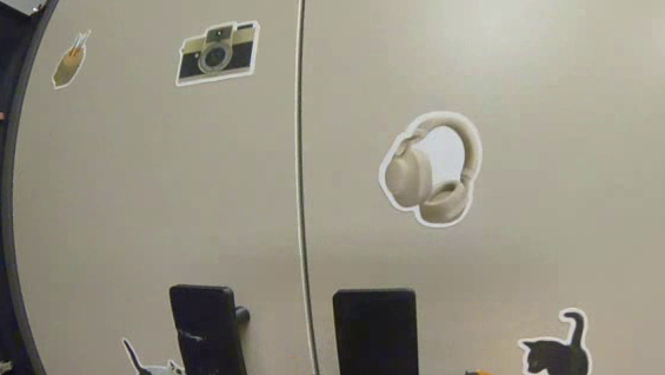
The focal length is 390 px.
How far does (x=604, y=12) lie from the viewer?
0.194 metres

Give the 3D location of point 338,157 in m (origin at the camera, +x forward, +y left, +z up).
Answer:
(0.220, -0.003, 0.020)

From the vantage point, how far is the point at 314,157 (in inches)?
8.83

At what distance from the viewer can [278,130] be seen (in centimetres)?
23.4

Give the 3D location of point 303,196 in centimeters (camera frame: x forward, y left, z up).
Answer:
(22.2, 1.7, -0.6)

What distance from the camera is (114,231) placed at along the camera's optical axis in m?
0.253

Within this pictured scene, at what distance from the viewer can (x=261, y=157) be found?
233 millimetres

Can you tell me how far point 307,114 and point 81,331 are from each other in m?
0.284

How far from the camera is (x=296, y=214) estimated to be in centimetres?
22.2

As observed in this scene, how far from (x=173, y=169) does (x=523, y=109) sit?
23.1 cm

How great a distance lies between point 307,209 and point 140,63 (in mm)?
204

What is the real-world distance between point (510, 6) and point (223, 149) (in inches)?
8.81

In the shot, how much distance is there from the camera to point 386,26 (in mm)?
230

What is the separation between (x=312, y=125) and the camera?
228mm

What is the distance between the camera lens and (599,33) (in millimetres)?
194

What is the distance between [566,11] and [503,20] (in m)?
0.053

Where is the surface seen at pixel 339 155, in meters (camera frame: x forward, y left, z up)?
(0.220, -0.004, 0.022)

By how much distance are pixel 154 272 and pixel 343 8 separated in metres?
0.245
